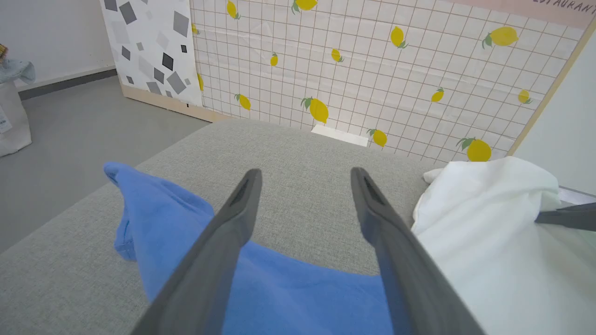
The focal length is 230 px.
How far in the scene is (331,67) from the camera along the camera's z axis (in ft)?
2.733

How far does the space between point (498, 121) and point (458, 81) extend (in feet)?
0.631

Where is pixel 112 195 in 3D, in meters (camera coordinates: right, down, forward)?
(-0.213, 0.043, 0.261)

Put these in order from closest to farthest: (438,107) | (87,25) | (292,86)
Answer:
1. (438,107)
2. (292,86)
3. (87,25)

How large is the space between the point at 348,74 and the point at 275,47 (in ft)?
0.963

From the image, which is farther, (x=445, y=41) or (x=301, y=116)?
(x=301, y=116)

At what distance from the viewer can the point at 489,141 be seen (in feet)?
2.514

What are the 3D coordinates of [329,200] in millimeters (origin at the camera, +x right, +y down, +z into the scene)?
(39, 49, 272)

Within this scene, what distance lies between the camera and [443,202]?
0.878 ft

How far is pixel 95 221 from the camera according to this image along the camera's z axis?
0.751 ft

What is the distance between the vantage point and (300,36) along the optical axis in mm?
818

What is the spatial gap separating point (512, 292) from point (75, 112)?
1713mm

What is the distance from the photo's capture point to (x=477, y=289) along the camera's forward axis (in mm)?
191

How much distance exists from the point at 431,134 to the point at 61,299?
37.94 inches

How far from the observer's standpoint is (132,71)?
1192 millimetres

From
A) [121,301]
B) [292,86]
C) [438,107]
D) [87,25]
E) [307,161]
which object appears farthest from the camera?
[87,25]

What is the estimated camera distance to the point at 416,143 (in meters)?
0.863

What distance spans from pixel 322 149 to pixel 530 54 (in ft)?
2.380

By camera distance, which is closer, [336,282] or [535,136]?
[336,282]

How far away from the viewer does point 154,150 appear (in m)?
0.968

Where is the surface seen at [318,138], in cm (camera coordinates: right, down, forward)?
(4.1, -3.7, 41.2)

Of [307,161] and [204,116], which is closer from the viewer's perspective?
[307,161]

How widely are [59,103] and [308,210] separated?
171.4cm
